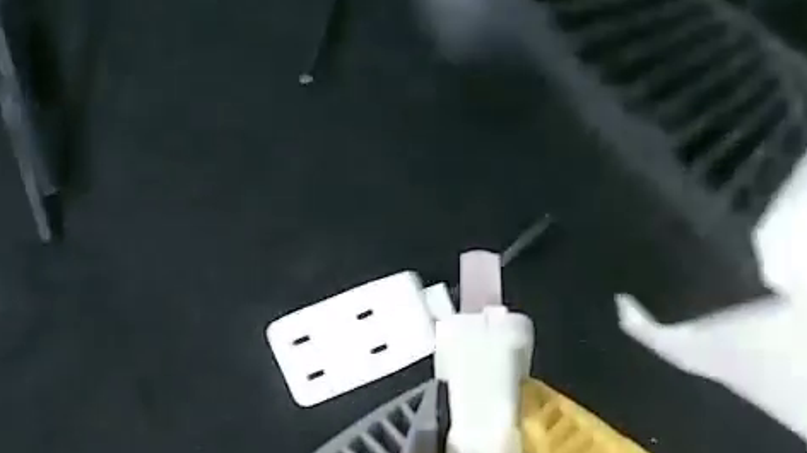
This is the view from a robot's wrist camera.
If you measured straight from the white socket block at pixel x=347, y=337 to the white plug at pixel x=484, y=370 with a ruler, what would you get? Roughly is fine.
14 centimetres

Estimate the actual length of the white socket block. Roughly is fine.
5 centimetres

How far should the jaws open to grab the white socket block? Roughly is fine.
3 centimetres

